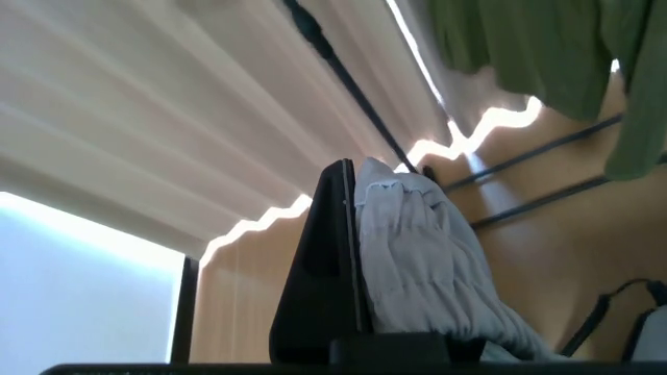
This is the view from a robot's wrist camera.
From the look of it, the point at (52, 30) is seven hundred sixty-two millimetres from the camera.
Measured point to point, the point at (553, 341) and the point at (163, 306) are one thousand four hundred forty-three millimetres apart.
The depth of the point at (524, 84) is seven hundred fifteen millimetres.
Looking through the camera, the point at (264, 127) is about one thousand eighty-four millimetres away.
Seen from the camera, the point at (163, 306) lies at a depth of one thousand four hundred sixty-eight millimetres.
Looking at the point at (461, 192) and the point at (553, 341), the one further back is the point at (461, 192).
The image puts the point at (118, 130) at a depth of one thousand thirty millimetres.
